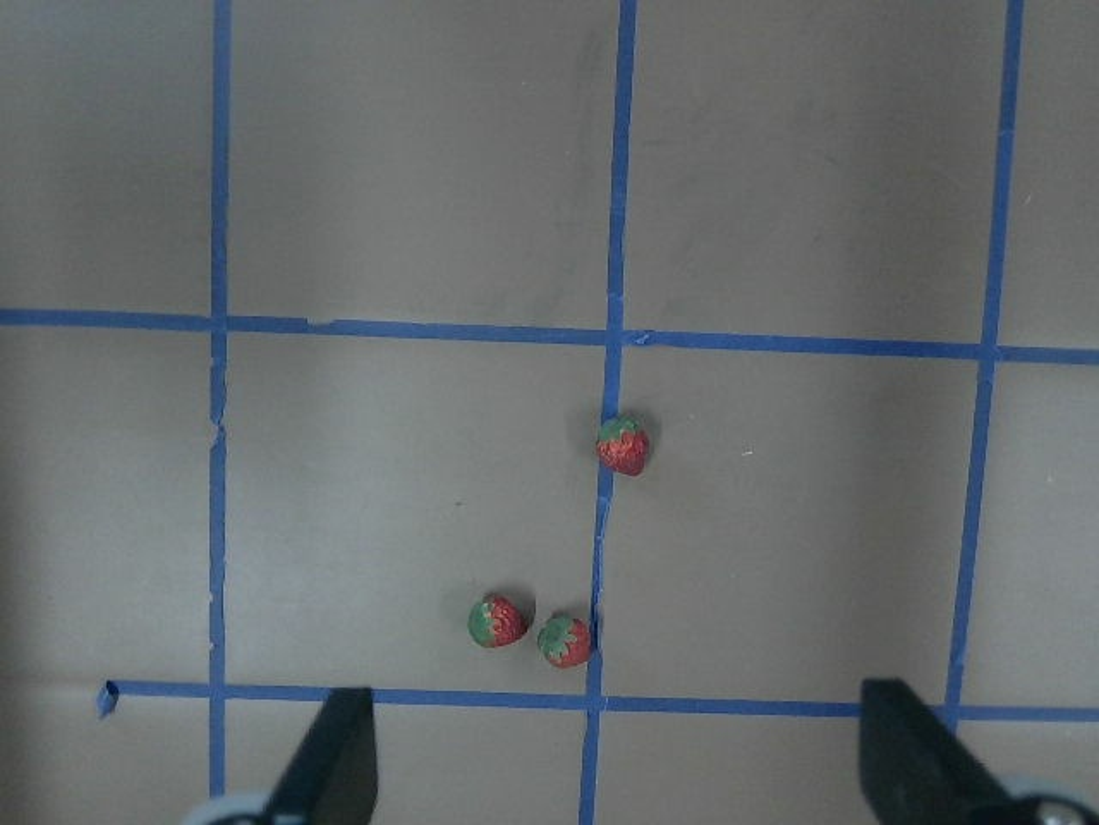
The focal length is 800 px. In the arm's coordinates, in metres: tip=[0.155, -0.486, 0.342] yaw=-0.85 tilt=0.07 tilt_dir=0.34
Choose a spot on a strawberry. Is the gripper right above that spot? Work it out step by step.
Strawberry: at (624, 442)
Where the gripper would land: (563, 486)
Offset right in the picture: about 0.036 m
Offset up in the picture: about 0.029 m
Picture right, in the arm's axes = (cos(yaw), sin(yaw)) = (cos(-0.85), sin(-0.85)) = (0.660, -0.751)
Picture up, in the arm's axes = (-sin(yaw), cos(yaw)) = (0.751, 0.660)
Move = offset right * picture right + offset up * picture up = 0.036 * (0.660, -0.751) + 0.029 * (0.751, 0.660) = (0.046, -0.008) m
New position = tip + move = (0.155, -0.486) + (0.046, -0.008) = (0.201, -0.494) m
Length of the move = sqrt(0.046^2 + (-0.008)^2) = 0.047 m
Lined up (within 0.02 m)? 0.047 >= 0.02, so no
